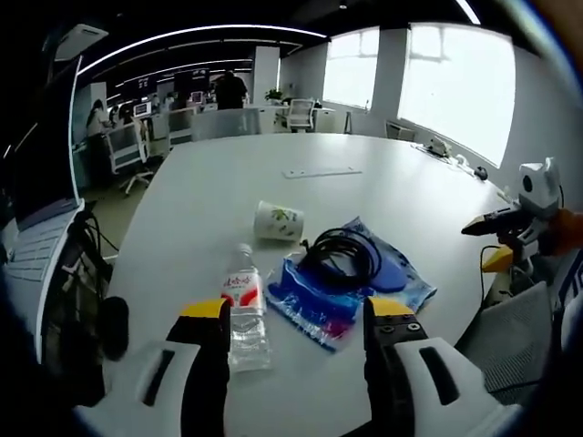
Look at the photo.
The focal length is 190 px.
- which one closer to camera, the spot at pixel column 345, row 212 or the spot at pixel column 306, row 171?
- the spot at pixel column 345, row 212
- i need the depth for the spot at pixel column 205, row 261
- 29.0 cm
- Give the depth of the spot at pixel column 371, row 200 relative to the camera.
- 49.6 cm
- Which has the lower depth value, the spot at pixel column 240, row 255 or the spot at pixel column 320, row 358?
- the spot at pixel column 320, row 358
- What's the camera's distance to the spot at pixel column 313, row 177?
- 58.5 cm
